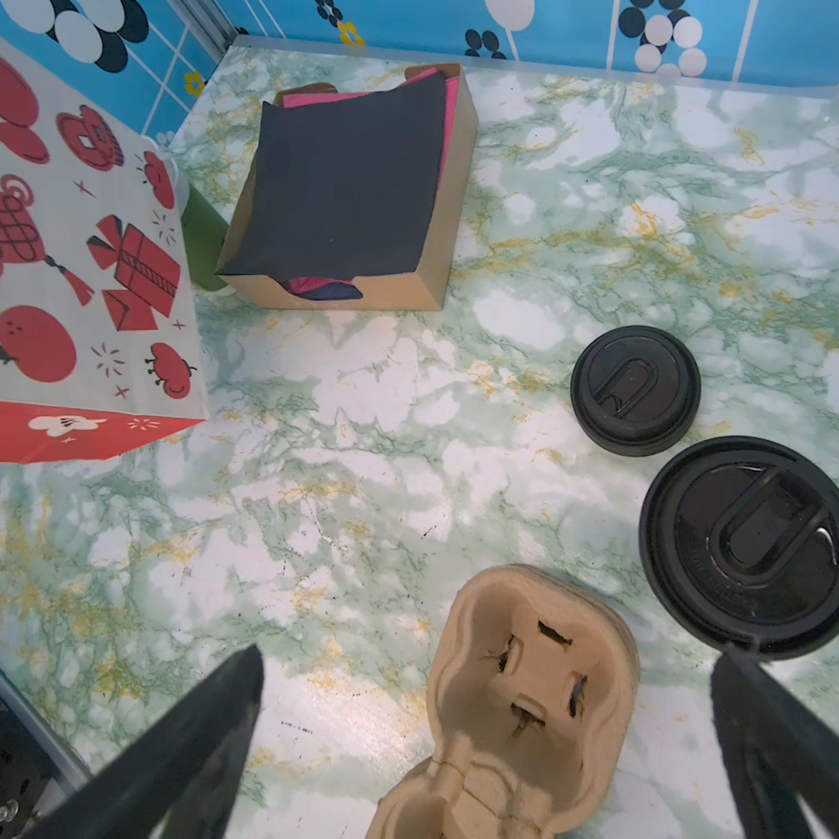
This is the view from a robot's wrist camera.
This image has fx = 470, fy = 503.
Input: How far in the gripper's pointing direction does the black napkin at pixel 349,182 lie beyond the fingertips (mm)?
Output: 401 millimetres
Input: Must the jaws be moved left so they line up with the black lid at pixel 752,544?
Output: No
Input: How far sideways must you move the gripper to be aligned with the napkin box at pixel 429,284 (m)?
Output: Left 0.038 metres
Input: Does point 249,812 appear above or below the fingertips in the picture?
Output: Below
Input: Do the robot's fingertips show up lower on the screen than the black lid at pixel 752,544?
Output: Yes
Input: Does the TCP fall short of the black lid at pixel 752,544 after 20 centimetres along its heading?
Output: No
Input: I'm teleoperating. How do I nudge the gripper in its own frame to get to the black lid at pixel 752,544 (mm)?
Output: Right 114 millimetres, then down 45 millimetres, then forward 89 millimetres
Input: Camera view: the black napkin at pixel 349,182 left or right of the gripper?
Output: Left
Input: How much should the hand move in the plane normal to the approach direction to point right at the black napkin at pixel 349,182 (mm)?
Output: Left 115 millimetres, then up 71 millimetres
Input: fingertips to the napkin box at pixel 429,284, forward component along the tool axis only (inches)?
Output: 13.0 inches
